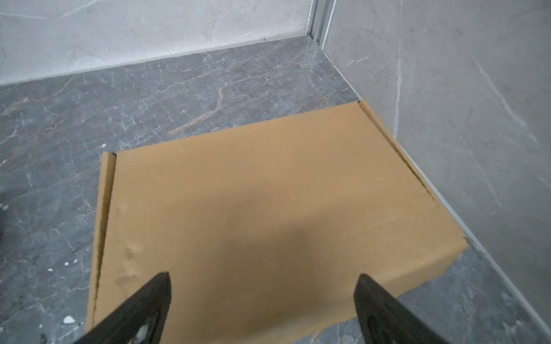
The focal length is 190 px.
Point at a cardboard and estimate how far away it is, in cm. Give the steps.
Pixel: (267, 209)
Edges: (92, 270), (437, 198)
Apparent span = sqrt((437 - 92)**2 + (270 - 198)**2) = 352 px
Physical span ~ 27.5 cm
Depth = focal length * physical span / apparent span = 190 * 27.5 / 352 = 14.8 cm
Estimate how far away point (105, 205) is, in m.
0.159
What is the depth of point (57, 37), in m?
0.303
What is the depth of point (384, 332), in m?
0.074
